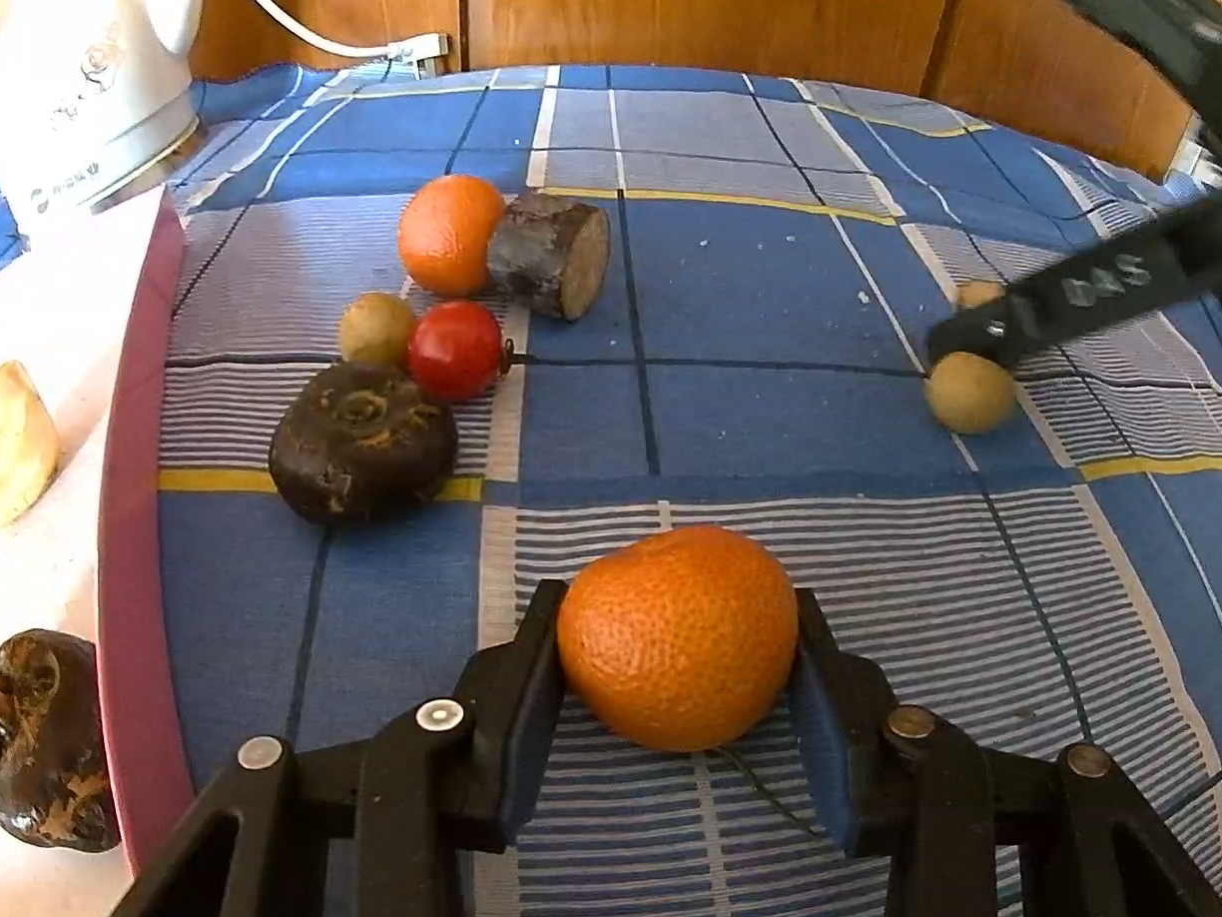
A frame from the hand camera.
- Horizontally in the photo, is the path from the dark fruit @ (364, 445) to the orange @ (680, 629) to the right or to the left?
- right
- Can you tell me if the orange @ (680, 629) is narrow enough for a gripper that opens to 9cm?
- yes
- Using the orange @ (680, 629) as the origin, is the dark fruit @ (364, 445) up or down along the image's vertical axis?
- up
